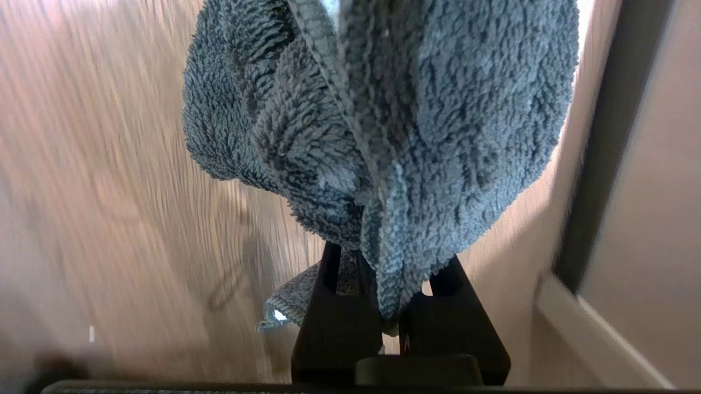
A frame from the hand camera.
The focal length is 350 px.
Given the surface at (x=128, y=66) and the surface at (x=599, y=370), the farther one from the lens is the surface at (x=599, y=370).
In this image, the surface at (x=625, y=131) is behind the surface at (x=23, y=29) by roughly 2.7 inches.
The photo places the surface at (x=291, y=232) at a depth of 16.5 inches.
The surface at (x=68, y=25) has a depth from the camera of 11.7 inches.
